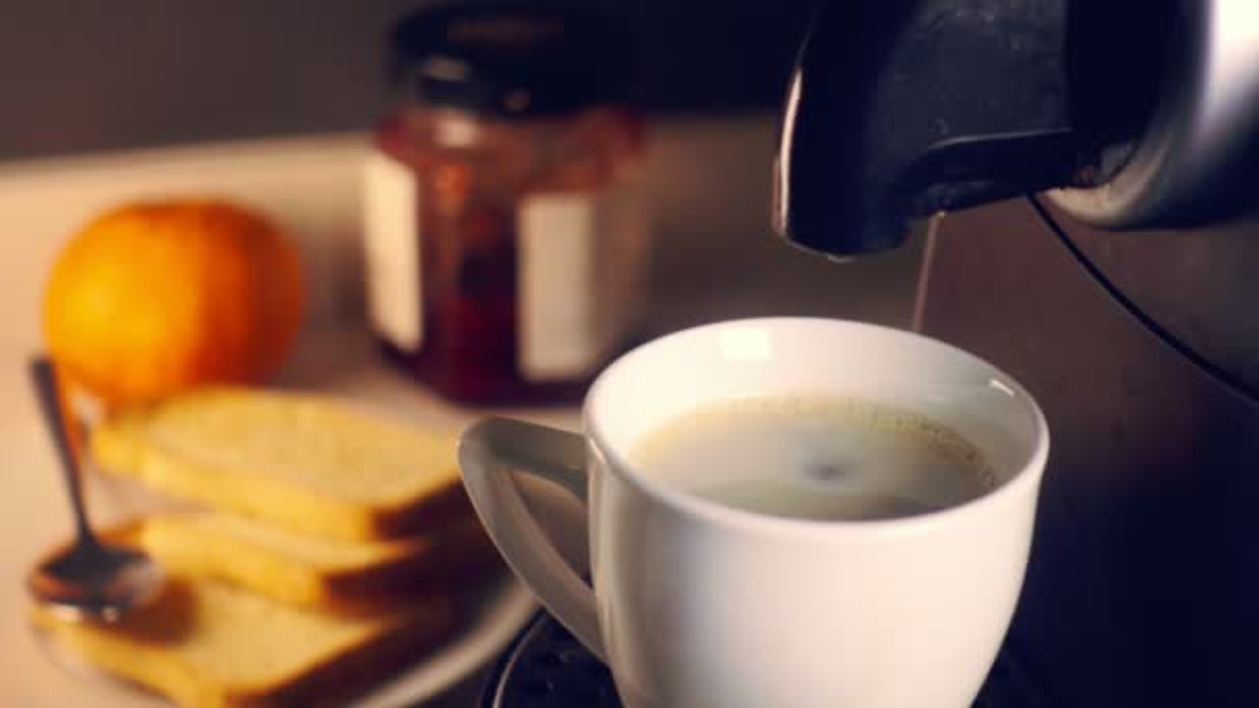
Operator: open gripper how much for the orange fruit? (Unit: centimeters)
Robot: 6.8 cm
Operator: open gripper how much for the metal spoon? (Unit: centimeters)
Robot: 2.7 cm
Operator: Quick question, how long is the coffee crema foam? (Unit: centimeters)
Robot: 6.4 cm
